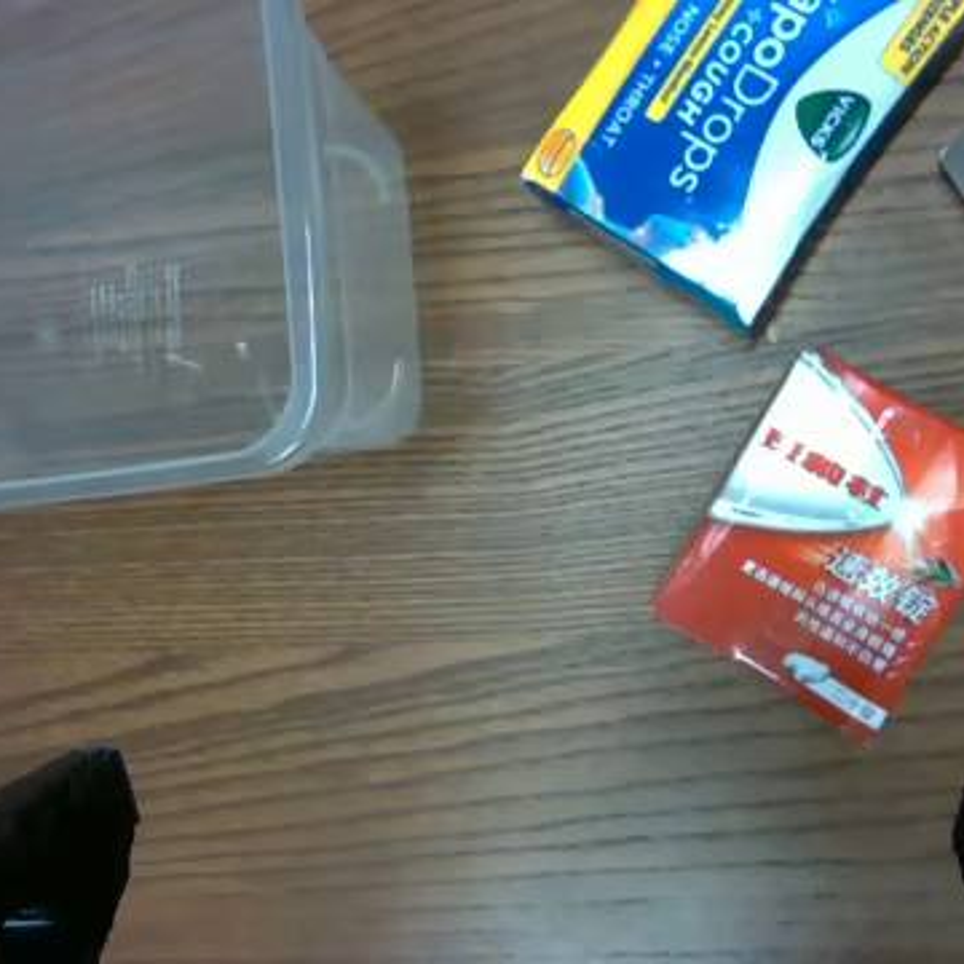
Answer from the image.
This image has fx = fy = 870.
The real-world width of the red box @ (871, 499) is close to 6.8 centimetres.
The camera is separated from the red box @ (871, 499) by 23.3 centimetres.
